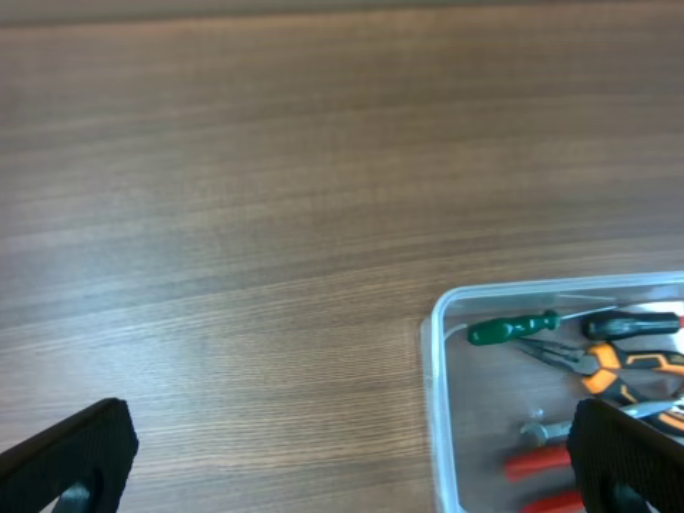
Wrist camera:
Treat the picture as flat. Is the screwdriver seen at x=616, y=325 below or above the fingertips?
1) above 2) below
1
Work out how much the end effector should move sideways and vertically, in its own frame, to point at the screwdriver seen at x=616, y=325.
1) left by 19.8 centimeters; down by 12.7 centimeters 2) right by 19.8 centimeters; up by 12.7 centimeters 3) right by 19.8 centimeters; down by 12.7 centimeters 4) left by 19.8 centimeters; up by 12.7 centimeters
3
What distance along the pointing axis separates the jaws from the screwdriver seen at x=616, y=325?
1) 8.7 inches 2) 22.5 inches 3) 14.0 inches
1
